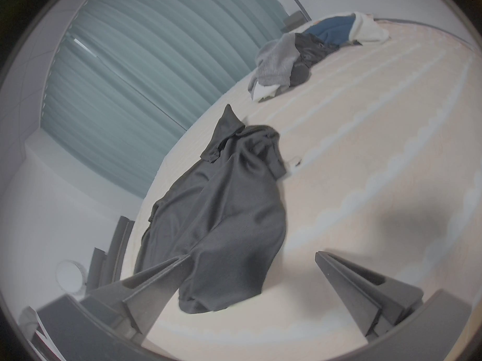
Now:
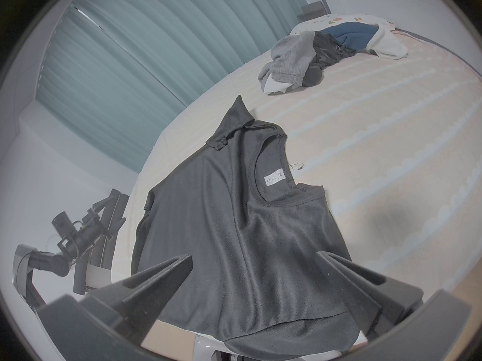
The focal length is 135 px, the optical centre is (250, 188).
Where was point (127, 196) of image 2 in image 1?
[133, 222]
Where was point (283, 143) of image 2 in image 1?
[276, 142]
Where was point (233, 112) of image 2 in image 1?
[223, 121]
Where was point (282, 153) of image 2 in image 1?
[276, 152]
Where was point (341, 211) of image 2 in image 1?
[358, 205]
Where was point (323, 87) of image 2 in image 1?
[312, 82]
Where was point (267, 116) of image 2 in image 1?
[258, 121]
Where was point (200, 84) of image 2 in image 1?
[197, 107]
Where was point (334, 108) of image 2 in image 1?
[327, 98]
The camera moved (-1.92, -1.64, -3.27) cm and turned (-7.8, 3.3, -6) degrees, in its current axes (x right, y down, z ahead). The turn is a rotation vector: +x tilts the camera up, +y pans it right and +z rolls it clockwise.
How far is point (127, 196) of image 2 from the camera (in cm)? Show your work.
Same point in image 1: (133, 222)
Lens distortion: too large to triangulate
Depth by eye ≈ 175.2 cm
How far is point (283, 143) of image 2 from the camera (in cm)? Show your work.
Same point in image 1: (276, 142)
Lens distortion: small
Corrected for the turn = (276, 142) rotated by (7.8, -3.3, 6) degrees = (275, 124)
Disparity in y = 124 - 143 = -19 px
Pixels from centre = 124 - 188 = -64 px
Depth = (focal length * move down - pixels from centre * move ahead) / disparity = (135 * (-1.64) - (-64) * (-3.27)) / (-19) = (-221.4 - 209.28) / (-19) = -430.68 / (-19) = 22.7 cm
